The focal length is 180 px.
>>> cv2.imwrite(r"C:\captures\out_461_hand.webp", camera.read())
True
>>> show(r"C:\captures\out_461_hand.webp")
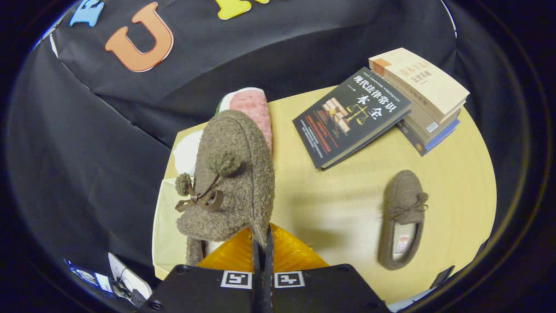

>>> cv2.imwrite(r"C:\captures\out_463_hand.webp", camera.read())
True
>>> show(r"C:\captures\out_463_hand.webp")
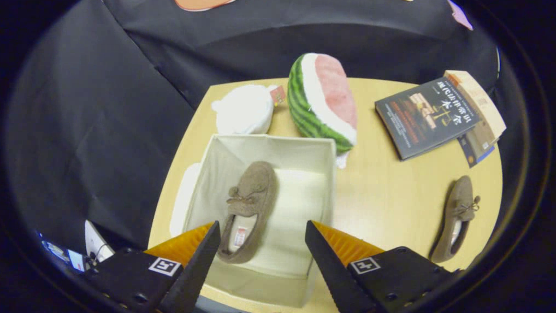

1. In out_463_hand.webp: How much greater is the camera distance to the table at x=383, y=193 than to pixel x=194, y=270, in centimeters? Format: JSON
{"answer_cm": 23.6}
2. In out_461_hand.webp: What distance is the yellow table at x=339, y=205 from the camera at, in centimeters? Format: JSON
{"answer_cm": 35.5}
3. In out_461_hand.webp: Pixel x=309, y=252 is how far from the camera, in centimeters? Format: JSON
{"answer_cm": 9.3}
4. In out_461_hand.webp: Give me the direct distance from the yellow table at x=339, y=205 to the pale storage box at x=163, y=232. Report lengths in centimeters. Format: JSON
{"answer_cm": 42.0}
